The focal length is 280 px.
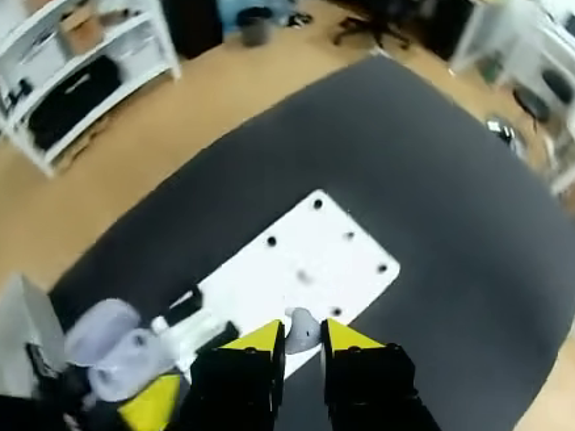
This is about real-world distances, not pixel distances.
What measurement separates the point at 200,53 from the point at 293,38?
723 mm

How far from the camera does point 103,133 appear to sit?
1535mm

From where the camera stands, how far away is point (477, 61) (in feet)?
5.809

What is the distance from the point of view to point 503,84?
5.354 ft

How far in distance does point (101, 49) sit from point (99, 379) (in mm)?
2162

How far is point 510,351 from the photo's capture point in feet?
0.890

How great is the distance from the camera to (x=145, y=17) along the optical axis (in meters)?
1.184

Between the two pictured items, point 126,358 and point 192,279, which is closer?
point 126,358

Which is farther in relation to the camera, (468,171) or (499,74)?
(499,74)

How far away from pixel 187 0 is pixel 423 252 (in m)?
2.028

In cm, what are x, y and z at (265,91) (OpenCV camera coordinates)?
(-14.1, -74.8, 156.2)

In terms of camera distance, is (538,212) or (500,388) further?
(538,212)

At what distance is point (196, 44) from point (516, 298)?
2.263 m

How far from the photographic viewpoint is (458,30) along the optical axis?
1.402m

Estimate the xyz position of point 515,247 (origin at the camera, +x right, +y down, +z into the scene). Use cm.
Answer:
(36.6, 5.0, 33.7)

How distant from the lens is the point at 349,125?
447mm

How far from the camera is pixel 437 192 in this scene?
38.4 cm
